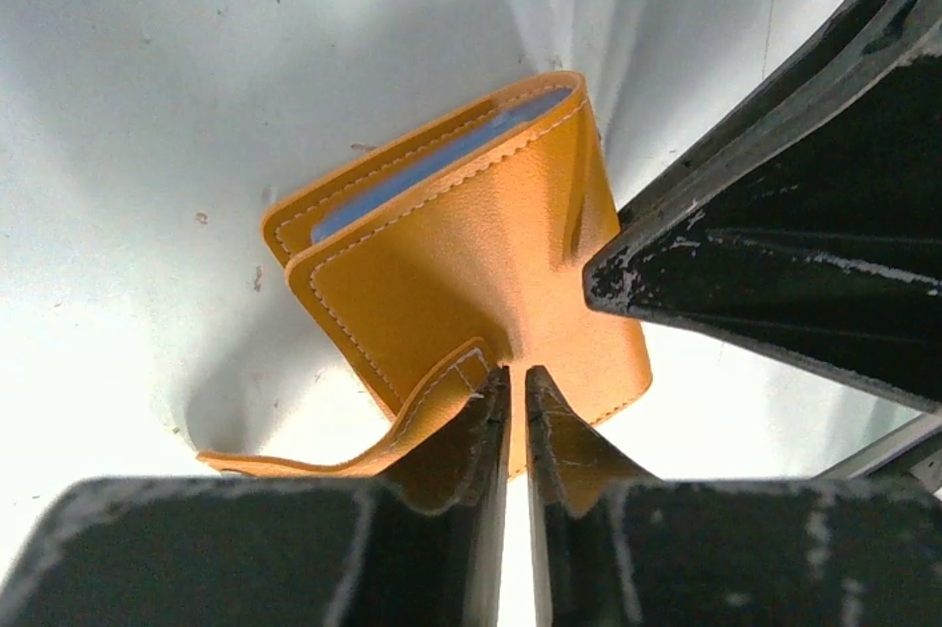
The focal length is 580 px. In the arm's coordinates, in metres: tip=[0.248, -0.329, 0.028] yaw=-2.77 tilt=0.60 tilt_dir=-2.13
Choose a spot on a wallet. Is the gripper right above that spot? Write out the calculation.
Wallet: at (435, 244)
Where the gripper would land: (480, 343)
Error right in the picture ≈ -0.017 m
Error up in the picture ≈ 0.041 m
Picture right, in the arm's axes = (cos(yaw), sin(yaw)) = (cos(-2.77), sin(-2.77)) = (-0.932, -0.363)
Picture up, in the arm's axes = (-sin(yaw), cos(yaw)) = (0.363, -0.932)
Move = error right × picture right + error up × picture up = -0.017 × (-0.932, -0.363) + 0.041 × (0.363, -0.932) = (0.031, -0.032) m
Goal = tip + move = (0.248, -0.329) + (0.031, -0.032) = (0.279, -0.361) m
Distance to move = √(0.031² + (-0.032)²) = 0.045 m
Lined up (within 0.02 m)? 0.045 ≥ 0.02, so no
